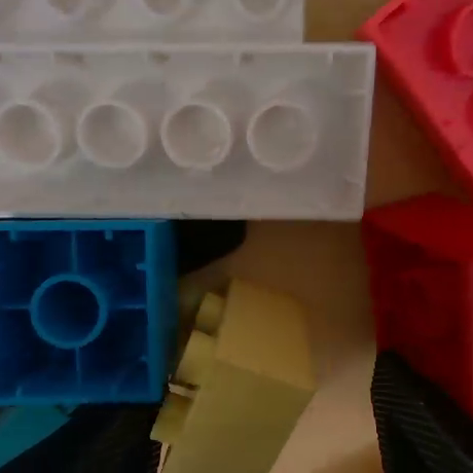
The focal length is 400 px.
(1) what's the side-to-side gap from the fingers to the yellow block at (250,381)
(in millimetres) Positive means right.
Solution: -4
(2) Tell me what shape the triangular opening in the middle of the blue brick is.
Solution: It's round, not triangular.
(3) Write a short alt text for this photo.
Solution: Colourful plastic building bricks lie close together on a tan surface, seen from a gripper's camera.
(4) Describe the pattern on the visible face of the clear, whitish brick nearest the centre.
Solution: It has a row of evenly spaced circles along its length.
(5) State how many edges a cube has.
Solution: A cube has twelve edges.
